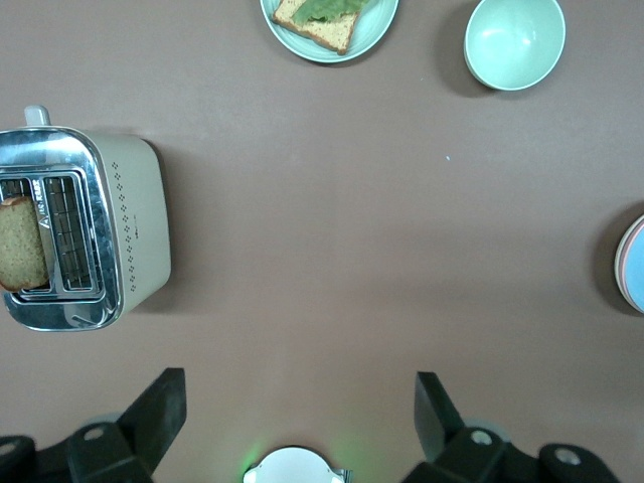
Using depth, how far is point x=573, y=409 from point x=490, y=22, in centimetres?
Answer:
Approx. 66.0 cm.
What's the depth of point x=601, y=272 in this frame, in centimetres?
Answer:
Approx. 64.1 cm.
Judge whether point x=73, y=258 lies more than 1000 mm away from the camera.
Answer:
No.
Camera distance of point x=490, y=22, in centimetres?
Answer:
Approx. 55.1 cm.
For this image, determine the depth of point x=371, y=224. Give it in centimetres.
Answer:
Approx. 63.0 cm.
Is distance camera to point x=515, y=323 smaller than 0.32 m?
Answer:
No.
